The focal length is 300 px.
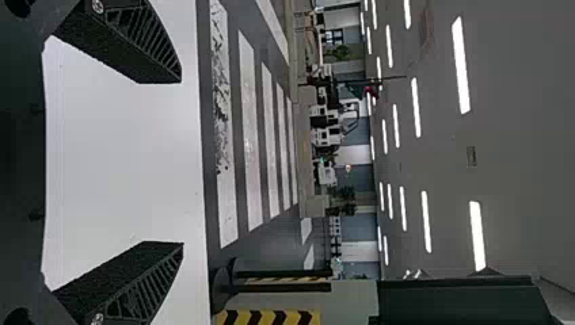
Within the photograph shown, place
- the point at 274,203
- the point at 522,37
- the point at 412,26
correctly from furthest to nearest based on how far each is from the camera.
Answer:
1. the point at 412,26
2. the point at 274,203
3. the point at 522,37

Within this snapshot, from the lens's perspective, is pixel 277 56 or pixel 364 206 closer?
pixel 277 56

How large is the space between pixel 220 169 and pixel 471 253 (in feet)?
11.824

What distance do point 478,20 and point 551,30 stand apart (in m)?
1.268

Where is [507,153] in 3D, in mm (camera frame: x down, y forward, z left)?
(-77, 2966, -2191)

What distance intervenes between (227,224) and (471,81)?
337.5cm

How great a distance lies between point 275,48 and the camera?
5.311 meters

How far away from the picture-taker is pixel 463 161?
407.0 centimetres

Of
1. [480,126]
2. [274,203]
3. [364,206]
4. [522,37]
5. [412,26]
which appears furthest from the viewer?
[364,206]

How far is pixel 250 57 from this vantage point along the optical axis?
11.999ft

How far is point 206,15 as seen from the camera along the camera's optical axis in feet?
8.174

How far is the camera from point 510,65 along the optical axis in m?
2.811

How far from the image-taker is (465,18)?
3677mm

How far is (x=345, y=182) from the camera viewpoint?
14.005m

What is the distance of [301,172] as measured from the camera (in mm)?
7033

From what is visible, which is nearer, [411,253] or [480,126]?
[480,126]

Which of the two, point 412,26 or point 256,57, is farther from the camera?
point 412,26

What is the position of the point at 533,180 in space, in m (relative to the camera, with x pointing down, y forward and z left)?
(0.174, 2.593, -2.145)

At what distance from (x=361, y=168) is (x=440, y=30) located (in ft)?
31.399

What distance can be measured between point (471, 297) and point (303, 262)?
18.180 feet

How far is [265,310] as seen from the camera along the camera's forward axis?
2.245m

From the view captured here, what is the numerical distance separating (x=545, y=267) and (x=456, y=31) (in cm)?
298.1

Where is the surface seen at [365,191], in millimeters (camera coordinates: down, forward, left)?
(1433, 13864, -3448)
